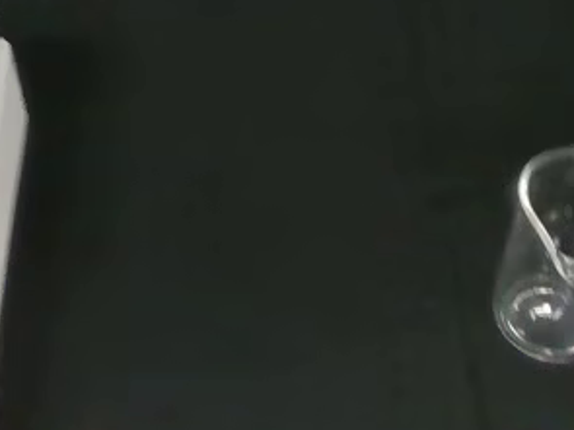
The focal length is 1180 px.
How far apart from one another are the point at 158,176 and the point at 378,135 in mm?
107

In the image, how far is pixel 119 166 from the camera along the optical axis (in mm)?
554

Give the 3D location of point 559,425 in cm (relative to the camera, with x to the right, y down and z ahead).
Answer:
(10.8, 8.3, 47.2)

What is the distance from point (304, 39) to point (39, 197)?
0.534ft

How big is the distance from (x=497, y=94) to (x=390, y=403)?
0.616 ft

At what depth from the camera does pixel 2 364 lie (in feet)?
1.586

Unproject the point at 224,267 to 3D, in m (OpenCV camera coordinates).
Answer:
(-0.027, 0.023, 0.518)

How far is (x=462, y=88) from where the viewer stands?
0.592 m

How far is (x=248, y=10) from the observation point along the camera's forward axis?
2.048 feet

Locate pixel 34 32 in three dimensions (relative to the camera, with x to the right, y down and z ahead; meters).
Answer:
(-0.129, -0.094, 0.609)

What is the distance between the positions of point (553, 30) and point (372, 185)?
145mm

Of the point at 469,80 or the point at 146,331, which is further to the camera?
the point at 469,80

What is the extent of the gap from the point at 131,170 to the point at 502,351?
189 mm

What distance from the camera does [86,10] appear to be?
2.037ft

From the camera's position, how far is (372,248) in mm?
527

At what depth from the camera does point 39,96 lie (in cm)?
58.1

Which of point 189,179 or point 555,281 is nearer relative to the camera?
point 555,281

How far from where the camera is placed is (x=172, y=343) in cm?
49.2

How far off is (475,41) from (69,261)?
24.1 centimetres

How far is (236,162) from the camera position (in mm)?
558
